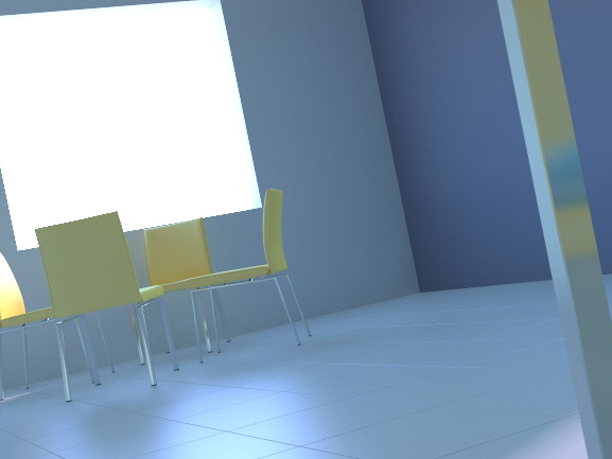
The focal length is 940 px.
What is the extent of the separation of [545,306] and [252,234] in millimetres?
2229

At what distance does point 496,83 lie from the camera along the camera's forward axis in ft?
16.9

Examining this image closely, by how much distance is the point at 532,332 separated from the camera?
3046 millimetres

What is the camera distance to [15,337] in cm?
485

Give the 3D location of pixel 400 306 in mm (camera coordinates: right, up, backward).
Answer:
(513, -426, -5203)

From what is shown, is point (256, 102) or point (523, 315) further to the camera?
point (256, 102)

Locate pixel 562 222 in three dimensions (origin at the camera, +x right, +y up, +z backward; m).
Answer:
(0.17, 0.00, -0.67)

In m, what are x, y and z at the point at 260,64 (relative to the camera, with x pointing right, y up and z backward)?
(-0.28, 0.99, -5.73)

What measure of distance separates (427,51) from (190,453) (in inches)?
157

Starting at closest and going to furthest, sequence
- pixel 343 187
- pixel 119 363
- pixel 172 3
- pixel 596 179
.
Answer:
1. pixel 596 179
2. pixel 119 363
3. pixel 172 3
4. pixel 343 187

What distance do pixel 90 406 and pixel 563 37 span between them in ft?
9.48

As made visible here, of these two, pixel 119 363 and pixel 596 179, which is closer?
pixel 596 179

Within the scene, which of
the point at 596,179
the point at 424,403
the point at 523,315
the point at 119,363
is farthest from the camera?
the point at 119,363

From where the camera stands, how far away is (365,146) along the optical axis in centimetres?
601

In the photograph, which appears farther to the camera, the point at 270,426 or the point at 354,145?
the point at 354,145

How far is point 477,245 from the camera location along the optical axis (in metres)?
5.50

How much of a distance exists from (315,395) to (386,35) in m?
3.78

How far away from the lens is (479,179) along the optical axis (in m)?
5.40

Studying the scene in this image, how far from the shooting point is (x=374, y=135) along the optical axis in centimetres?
605

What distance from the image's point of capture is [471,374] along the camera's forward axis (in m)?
2.44

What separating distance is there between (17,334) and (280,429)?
3.08 metres

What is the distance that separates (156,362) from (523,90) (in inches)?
165

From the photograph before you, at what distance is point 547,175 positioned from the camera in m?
0.67
